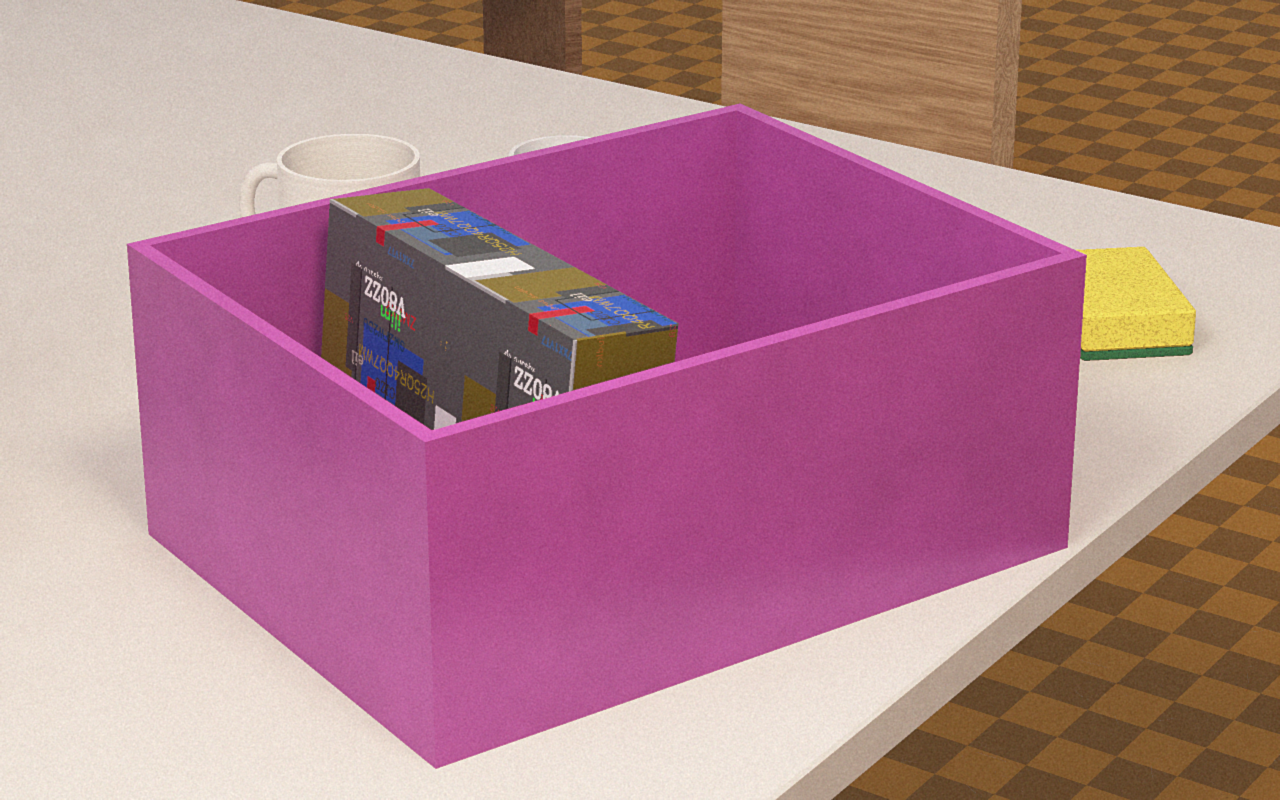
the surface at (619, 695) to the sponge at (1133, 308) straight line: 0.54 m
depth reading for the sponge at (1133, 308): 1.85 m
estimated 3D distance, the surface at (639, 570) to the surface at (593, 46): 3.24 m
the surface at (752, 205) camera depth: 1.77 m
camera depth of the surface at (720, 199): 1.78 m
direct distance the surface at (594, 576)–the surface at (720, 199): 0.41 m
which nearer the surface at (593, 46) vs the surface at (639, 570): the surface at (639, 570)
